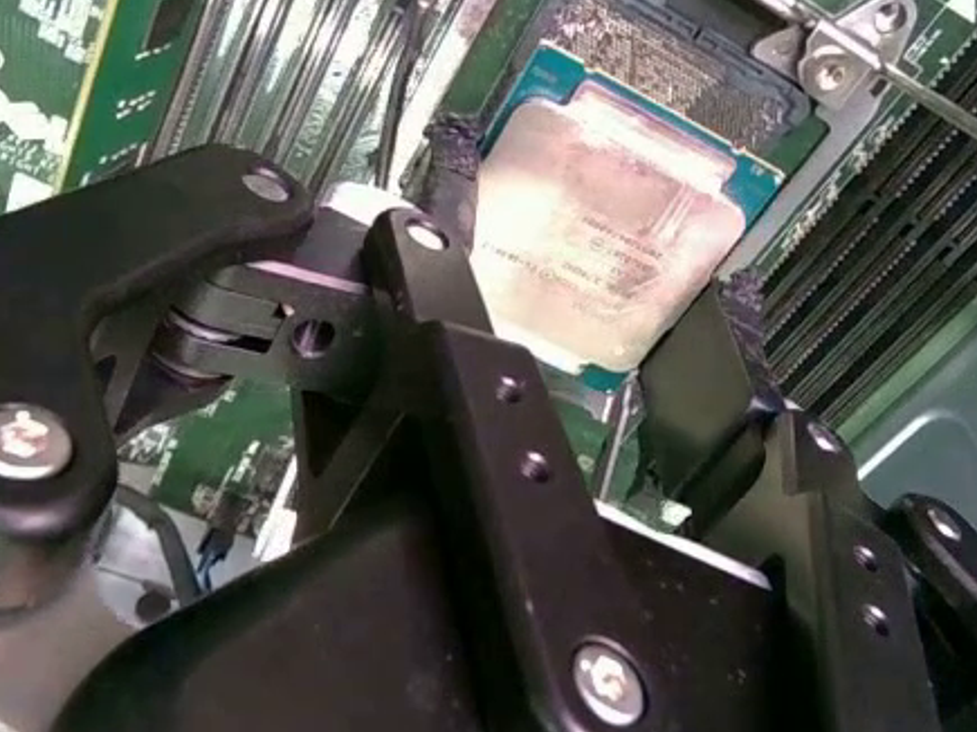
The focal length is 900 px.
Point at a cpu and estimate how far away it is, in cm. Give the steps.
Position in the image: (614, 218)
Opposite edges: (479, 162), (701, 286)
Apparent span = sqrt((701 - 479)**2 + (286 - 162)**2) = 254 px
Physical span ~ 4.3 cm
Depth = focal length * physical span / apparent span = 900 * 4.3 / 254 = 15.2 cm
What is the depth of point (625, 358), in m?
0.158
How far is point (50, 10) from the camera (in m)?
0.159
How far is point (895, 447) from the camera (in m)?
0.202
